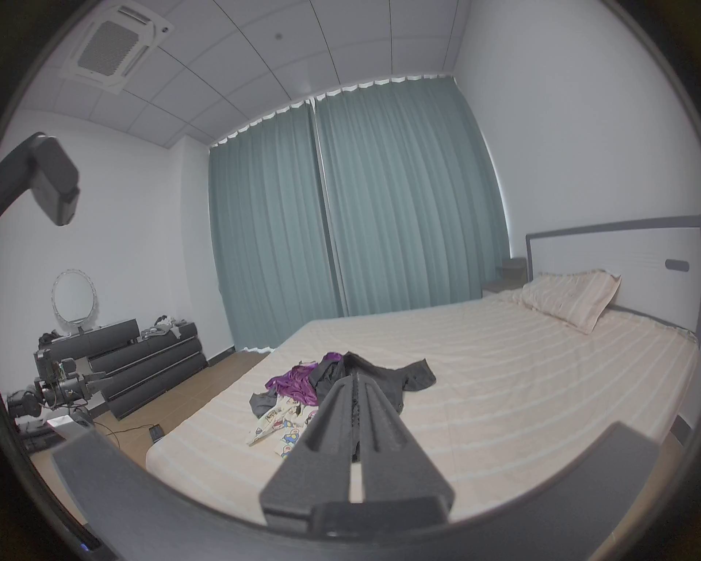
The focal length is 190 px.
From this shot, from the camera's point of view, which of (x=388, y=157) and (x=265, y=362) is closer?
(x=265, y=362)

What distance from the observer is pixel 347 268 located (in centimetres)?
178.5

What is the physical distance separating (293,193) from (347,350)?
1624 millimetres

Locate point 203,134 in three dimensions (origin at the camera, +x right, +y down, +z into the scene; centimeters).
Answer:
(-192.3, -192.4, 168.3)

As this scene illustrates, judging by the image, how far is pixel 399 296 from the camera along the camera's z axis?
67.86 inches

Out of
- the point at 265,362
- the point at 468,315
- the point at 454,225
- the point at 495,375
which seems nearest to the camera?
the point at 495,375

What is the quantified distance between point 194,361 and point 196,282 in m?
0.871

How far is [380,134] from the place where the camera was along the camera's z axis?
61.81 inches

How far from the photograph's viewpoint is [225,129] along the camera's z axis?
5.783 feet

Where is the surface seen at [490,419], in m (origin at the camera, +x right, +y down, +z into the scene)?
(0.340, 0.333, 0.324)

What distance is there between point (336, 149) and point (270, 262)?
4.465ft

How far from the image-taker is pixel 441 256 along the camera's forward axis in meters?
1.619

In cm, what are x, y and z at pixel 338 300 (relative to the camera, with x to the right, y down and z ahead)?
(-11.2, 19.2, 184.6)

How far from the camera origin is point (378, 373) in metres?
0.529

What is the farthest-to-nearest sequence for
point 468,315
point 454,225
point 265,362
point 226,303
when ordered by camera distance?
1. point 226,303
2. point 454,225
3. point 468,315
4. point 265,362

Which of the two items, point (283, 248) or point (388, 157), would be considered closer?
point (388, 157)

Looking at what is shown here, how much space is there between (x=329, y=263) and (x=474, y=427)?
1.653 meters

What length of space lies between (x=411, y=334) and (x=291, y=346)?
71.4 centimetres

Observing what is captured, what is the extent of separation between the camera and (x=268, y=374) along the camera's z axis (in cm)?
78.1

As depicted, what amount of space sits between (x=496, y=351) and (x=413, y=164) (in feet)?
5.473

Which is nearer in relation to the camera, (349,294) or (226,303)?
(349,294)

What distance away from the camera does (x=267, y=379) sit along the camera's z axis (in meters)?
0.735

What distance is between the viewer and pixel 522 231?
125.2cm
